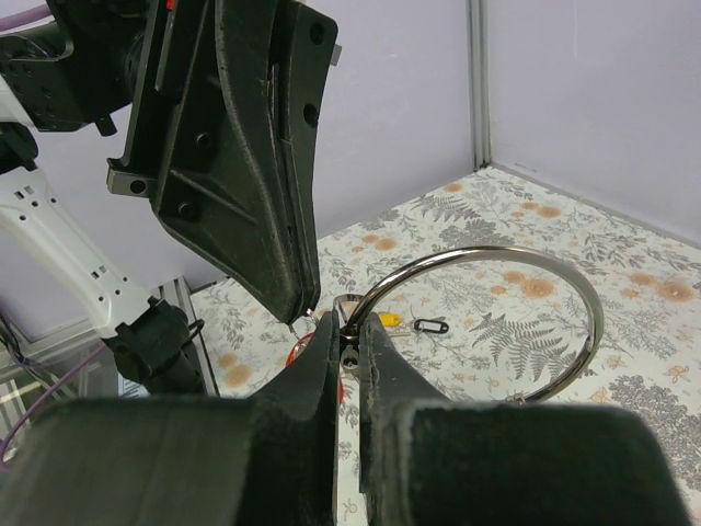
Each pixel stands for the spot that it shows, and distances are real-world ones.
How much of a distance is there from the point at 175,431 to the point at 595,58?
0.837 meters

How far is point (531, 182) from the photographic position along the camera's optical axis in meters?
0.878

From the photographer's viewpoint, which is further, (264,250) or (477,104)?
(477,104)

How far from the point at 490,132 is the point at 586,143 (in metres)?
0.257

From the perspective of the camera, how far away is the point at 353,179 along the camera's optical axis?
0.908 m

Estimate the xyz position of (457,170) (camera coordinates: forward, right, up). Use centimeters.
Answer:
(102.2, 24.5, 23.3)

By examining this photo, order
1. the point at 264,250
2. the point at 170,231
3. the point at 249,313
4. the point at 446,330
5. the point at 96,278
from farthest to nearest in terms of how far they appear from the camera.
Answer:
1. the point at 249,313
2. the point at 446,330
3. the point at 96,278
4. the point at 170,231
5. the point at 264,250

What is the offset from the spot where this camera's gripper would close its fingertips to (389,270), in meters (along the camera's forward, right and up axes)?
(0.580, 0.060, 0.015)

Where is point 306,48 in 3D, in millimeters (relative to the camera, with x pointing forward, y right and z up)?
(169, -19, 87)

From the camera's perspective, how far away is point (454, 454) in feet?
0.105

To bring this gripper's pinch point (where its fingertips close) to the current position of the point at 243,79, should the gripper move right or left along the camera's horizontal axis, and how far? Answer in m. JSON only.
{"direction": "left", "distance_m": 0.039}

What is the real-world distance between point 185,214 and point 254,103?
57mm

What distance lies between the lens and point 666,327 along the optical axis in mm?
525

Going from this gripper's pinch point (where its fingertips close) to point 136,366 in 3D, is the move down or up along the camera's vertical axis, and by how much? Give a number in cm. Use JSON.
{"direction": "down", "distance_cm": 9.8}

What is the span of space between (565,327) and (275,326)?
415 mm

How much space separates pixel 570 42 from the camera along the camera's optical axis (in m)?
0.707

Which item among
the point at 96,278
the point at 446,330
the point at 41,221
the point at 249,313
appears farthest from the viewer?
the point at 249,313

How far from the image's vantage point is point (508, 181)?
0.897m

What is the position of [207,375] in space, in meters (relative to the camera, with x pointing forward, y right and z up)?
(0.608, -0.209, -0.153)

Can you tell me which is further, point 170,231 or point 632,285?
point 632,285

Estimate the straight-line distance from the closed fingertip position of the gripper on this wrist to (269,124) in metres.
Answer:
0.078

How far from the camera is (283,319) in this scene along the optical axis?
0.475 feet

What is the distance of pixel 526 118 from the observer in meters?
0.862

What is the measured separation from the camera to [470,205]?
0.847 metres

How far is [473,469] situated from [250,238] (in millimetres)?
137

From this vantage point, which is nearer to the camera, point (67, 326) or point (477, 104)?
point (67, 326)

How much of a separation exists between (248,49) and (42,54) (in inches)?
6.27
